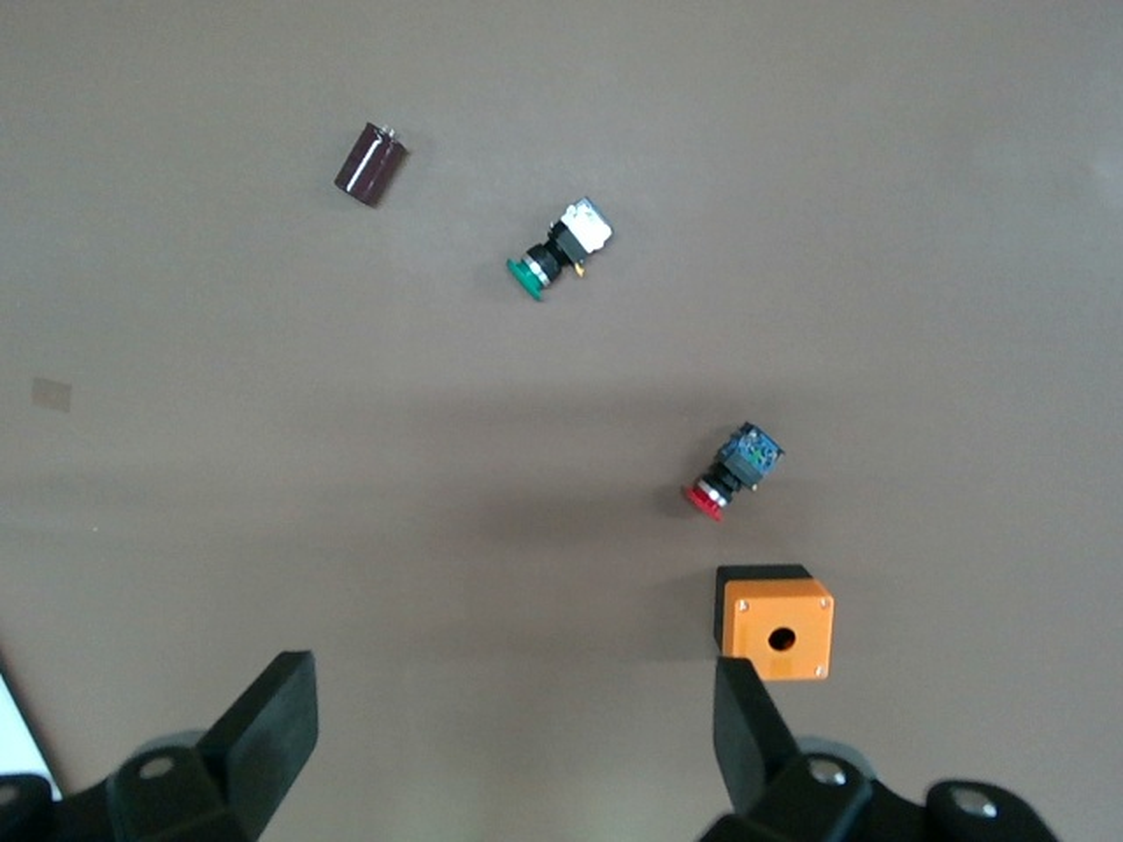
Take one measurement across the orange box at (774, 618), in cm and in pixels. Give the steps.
Actual size ≈ 8.9 cm
Edges: (774, 567), (774, 679)
Apparent size = 679 − 567 = 112 px
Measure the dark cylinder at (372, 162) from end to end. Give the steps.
Actual size ≈ 5.5 cm
Edges: (352, 196), (392, 130)
Apparent size = √((392 − 352)² + (196 − 130)²) = 77 px
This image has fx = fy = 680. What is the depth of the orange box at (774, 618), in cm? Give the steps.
Depth = focal length × actual size ÷ apparent size = 680 × 8.9 ÷ 112 = 54.0 cm
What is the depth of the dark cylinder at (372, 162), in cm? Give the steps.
Depth = focal length × actual size ÷ apparent size = 680 × 5.5 ÷ 77 = 48.6 cm
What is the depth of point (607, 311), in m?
0.54
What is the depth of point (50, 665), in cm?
59.2
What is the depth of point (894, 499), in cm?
57.2
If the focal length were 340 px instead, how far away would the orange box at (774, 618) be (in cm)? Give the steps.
Depth = focal length × actual size ÷ apparent size = 340 × 8.9 ÷ 112 = 27.0 cm
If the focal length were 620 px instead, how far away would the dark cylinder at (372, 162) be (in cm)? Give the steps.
Depth = focal length × actual size ÷ apparent size = 620 × 5.5 ÷ 77 = 44.3 cm
